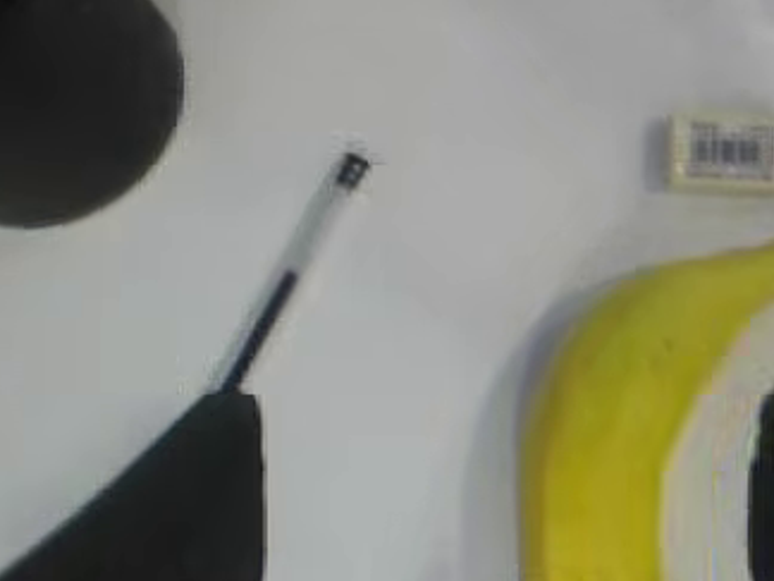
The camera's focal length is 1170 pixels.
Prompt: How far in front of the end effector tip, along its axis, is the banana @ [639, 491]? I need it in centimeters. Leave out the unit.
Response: 12.9

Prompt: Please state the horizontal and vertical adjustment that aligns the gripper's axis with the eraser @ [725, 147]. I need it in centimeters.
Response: 6.2 right, 3.7 down

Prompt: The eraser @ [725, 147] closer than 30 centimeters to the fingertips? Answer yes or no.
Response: yes

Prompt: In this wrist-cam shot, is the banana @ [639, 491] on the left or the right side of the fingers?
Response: right

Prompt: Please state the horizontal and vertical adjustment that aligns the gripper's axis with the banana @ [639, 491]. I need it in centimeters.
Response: 3.4 right, 9.8 down

